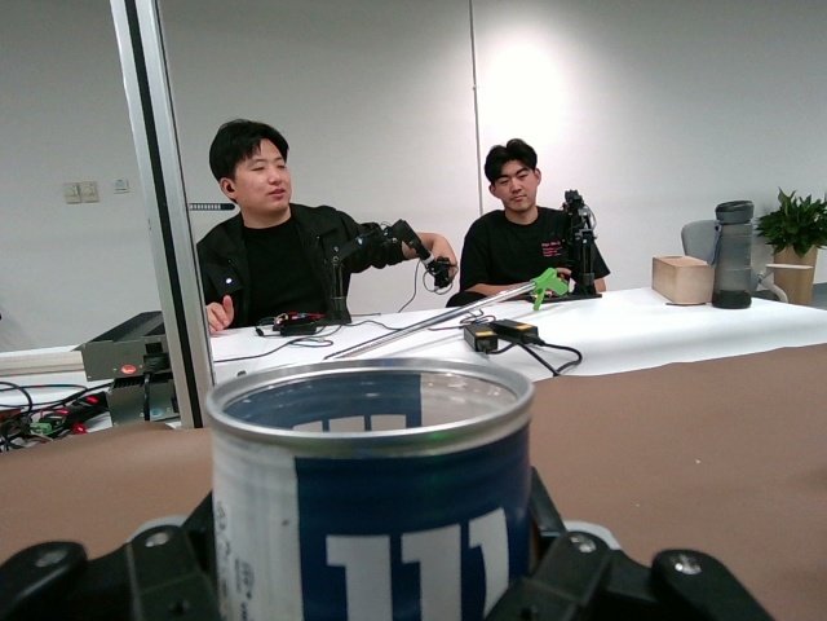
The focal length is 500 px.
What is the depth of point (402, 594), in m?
0.097
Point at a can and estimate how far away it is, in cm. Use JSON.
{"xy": [371, 479], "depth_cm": 9.6}
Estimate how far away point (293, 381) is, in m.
0.150
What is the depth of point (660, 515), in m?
0.402
